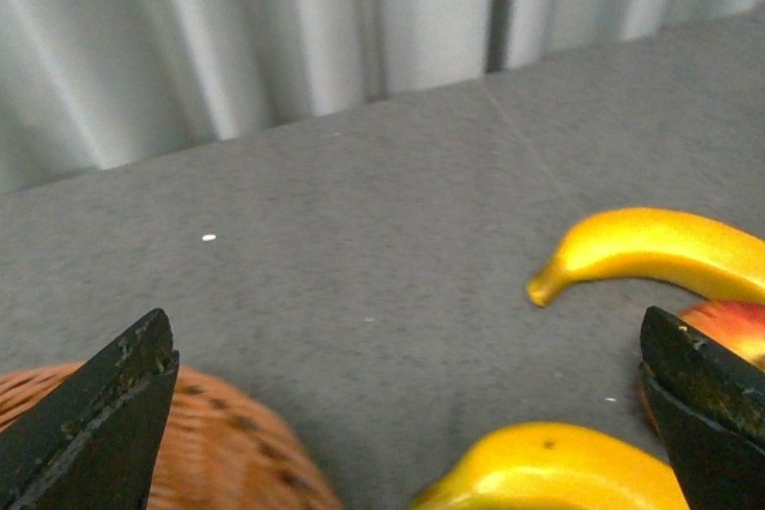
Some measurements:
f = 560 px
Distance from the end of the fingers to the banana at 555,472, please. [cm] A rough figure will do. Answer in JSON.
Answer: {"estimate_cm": 18}
